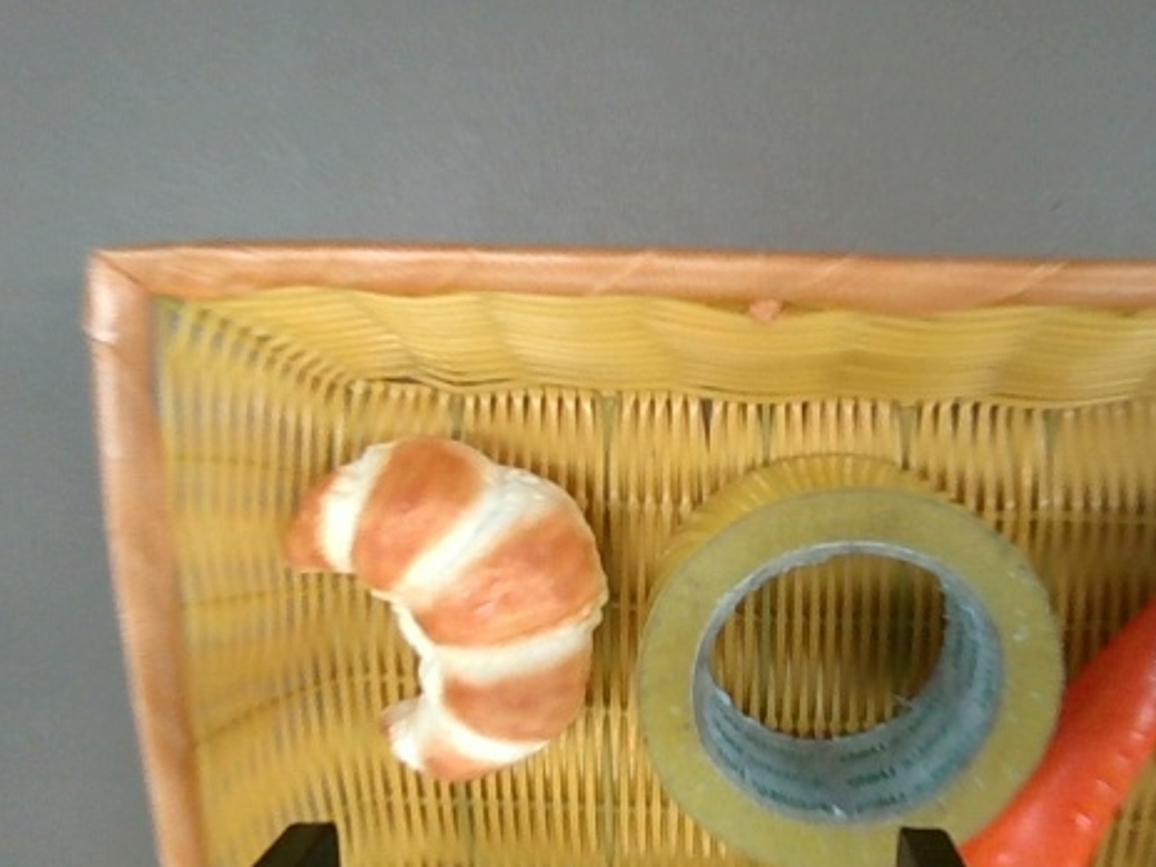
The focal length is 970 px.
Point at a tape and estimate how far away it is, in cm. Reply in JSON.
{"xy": [823, 808], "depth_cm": 27.0}
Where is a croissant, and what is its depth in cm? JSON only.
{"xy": [479, 554], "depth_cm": 24.9}
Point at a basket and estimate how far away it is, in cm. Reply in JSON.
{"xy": [1072, 397], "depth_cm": 27.8}
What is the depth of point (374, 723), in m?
0.311
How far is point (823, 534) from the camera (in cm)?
24.5
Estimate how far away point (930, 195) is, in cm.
27.7
